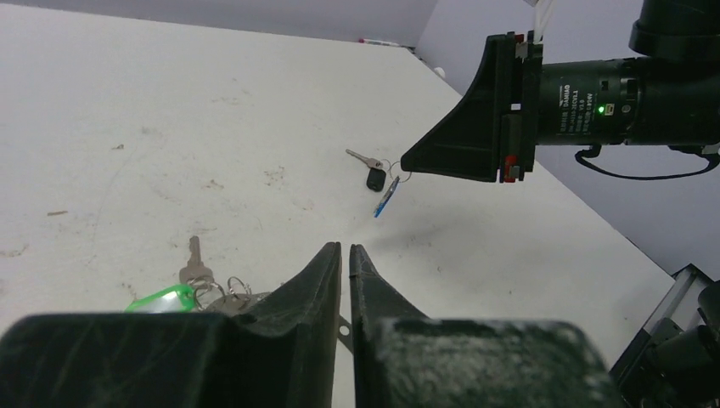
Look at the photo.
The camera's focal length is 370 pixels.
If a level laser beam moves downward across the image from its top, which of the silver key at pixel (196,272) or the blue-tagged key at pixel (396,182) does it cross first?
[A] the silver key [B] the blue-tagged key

[B] the blue-tagged key

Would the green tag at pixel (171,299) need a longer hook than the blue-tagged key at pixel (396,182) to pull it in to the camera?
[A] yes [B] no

[B] no

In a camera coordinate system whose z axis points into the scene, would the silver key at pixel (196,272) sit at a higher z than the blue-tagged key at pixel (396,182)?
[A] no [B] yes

[A] no

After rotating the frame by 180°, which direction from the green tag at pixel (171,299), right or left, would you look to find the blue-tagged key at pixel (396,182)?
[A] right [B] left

[B] left

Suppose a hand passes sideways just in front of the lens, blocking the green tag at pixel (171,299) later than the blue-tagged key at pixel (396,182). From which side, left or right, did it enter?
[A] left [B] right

[B] right

